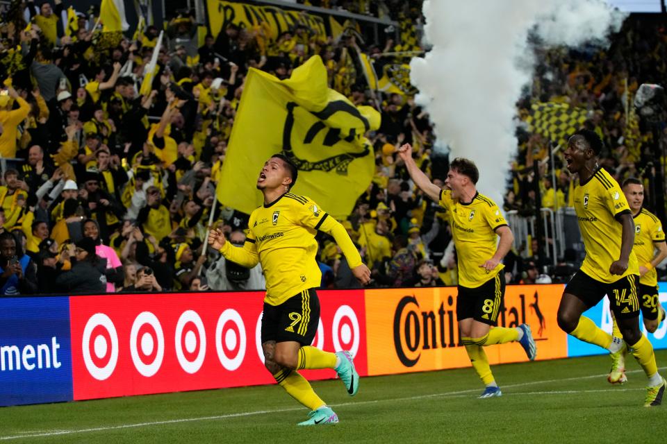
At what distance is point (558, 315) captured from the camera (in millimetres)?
10727

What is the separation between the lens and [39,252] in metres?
15.1

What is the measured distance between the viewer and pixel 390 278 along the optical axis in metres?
19.2

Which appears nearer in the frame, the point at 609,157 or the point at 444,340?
the point at 444,340

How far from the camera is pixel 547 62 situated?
31516 mm

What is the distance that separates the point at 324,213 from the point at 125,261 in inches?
288

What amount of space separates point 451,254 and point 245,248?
39.7ft

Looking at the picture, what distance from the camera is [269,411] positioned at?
11.5 m

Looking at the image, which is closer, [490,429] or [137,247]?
[490,429]

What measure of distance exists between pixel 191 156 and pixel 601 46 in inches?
761

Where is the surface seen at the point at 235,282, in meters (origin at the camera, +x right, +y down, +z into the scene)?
(-1.41, 0.87, 16.30)

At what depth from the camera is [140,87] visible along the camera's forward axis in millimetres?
19719

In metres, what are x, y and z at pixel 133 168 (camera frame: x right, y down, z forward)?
(-3.17, -0.85, 18.00)

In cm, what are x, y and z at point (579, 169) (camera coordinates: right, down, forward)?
(225, -48, 1044)

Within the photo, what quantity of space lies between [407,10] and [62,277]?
17487 mm

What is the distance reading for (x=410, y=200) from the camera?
72.8ft

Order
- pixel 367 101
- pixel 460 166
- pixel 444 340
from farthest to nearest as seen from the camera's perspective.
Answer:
pixel 367 101
pixel 444 340
pixel 460 166

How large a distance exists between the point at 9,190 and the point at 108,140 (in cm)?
288

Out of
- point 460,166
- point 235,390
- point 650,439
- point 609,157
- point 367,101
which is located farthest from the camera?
point 609,157

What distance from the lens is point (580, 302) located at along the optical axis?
35.0ft

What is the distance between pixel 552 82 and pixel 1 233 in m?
21.1

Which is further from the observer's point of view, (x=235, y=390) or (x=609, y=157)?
(x=609, y=157)

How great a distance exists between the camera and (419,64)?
25.1 meters
